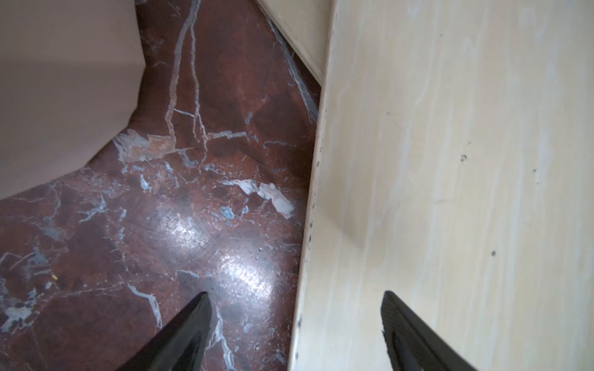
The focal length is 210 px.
Prompt: How far is the board at (450,209) from me, looking through this camera?
Response: Around 0.146 m.

Prompt: To aim at the board at (450,209), where should the TCP go, across and up or down?
Response: It needs 0.109 m right and 0.008 m up.

